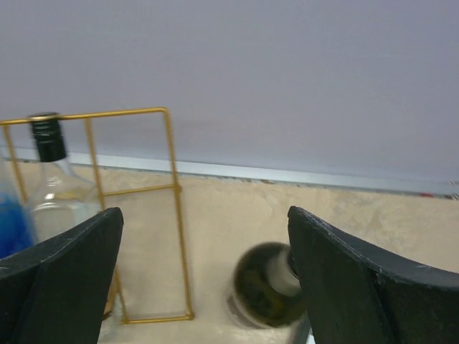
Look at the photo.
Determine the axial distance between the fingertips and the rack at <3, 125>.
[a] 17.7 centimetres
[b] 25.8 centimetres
a
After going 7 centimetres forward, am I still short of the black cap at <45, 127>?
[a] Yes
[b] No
a
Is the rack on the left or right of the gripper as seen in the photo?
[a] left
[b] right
a
